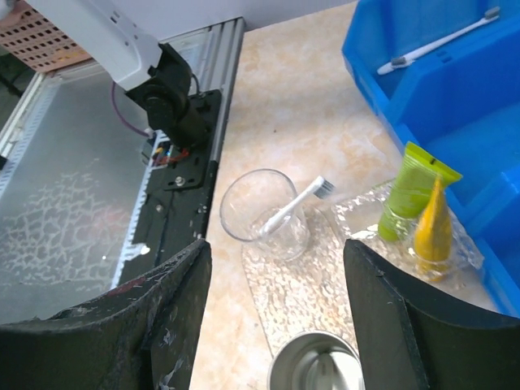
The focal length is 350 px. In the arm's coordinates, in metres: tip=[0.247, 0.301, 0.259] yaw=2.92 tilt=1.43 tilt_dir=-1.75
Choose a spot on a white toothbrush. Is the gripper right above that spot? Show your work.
White toothbrush: at (396, 62)
Spot straight below the gripper: (355, 342)
Error right in the picture ≈ 0.099 m
Error up in the picture ≈ 0.368 m
Picture right, in the arm's axes = (cos(yaw), sin(yaw)) = (cos(2.92), sin(2.92)) = (-0.976, 0.220)
Picture up, in the arm's axes = (-sin(yaw), cos(yaw)) = (-0.220, -0.976)
Move = error right × picture right + error up × picture up = 0.099 × (-0.976, 0.220) + 0.368 × (-0.220, -0.976) = (-0.178, -0.337) m
New position = tip + move = (0.247, 0.301) + (-0.178, -0.337) = (0.069, -0.036) m
Length of the move = √((-0.178)² + (-0.337)²) = 0.381 m
Lined up (within 0.02 m)? 0.381 ≥ 0.02, so no
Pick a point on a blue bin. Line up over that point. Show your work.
Blue bin: at (512, 101)
Spot straight below the gripper: (355, 342)
Error right in the picture ≈ 0.216 m
Error up in the picture ≈ 0.257 m
Picture right, in the arm's axes = (cos(yaw), sin(yaw)) = (cos(2.92), sin(2.92)) = (-0.976, 0.220)
Picture up, in the arm's axes = (-sin(yaw), cos(yaw)) = (-0.220, -0.976)
Move = error right × picture right + error up × picture up = 0.216 × (-0.976, 0.220) + 0.257 × (-0.220, -0.976) = (-0.267, -0.203) m
New position = tip + move = (0.247, 0.301) + (-0.267, -0.203) = (-0.020, 0.098) m
Length of the move = √((-0.267)² + (-0.203)²) = 0.335 m
Lined up before moving (within 0.02 m)? 0.335 ≥ 0.02, so no
